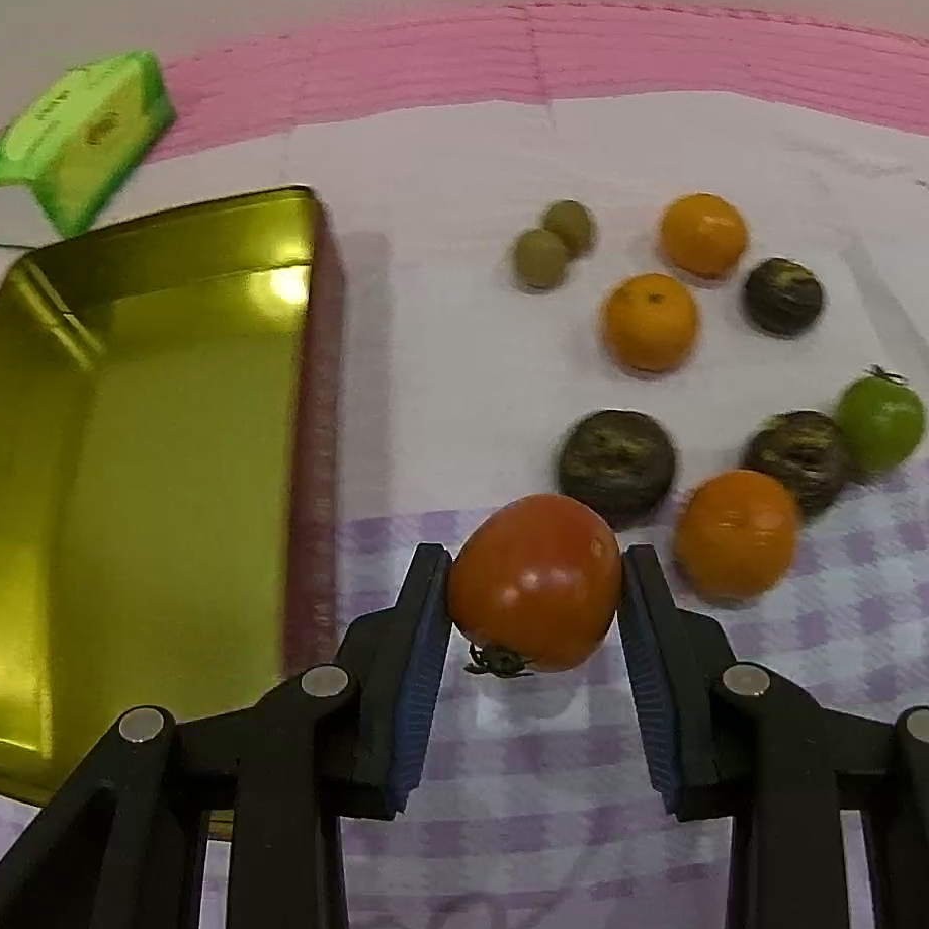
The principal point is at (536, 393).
Question: From the gripper camera's point of view, where exactly is the green packet? Please answer with x, y, z in cm using the axes x right, y down, z forward.
Answer: (-26.9, -15.1, 26.1)

